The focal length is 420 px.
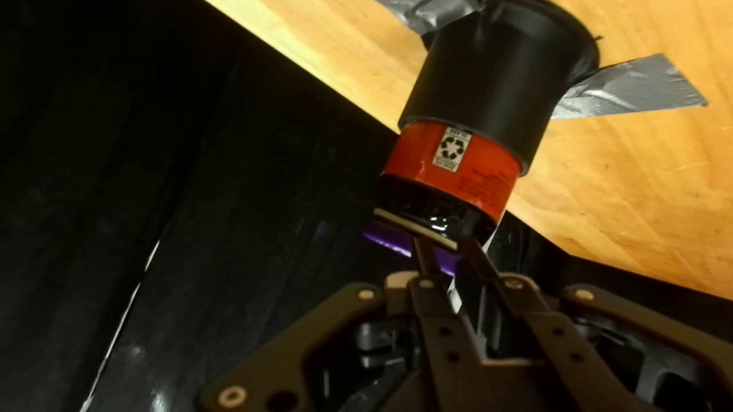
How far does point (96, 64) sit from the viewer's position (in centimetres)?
63.9

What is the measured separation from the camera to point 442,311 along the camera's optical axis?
0.348ft

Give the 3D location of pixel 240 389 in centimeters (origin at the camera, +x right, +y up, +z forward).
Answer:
(-2.6, -3.6, 8.4)

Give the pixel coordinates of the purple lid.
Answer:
(389, 240)

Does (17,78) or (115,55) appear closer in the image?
(17,78)

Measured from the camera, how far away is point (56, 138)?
2.033ft

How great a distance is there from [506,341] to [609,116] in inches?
9.01

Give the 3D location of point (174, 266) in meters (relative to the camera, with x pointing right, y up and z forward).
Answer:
(-0.338, -0.102, 0.733)

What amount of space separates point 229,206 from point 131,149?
18.0cm

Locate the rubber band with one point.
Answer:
[416,228]

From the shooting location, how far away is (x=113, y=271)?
679 millimetres

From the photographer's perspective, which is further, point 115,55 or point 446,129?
point 115,55

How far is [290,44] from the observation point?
0.387m

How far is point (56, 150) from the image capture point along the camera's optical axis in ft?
2.038

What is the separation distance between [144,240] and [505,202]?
661 millimetres

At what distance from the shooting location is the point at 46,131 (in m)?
0.612

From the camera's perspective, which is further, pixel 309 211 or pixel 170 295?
pixel 309 211

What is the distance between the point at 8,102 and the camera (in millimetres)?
578

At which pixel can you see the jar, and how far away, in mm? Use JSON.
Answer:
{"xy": [447, 185], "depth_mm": 202}

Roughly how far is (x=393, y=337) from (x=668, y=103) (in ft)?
0.744
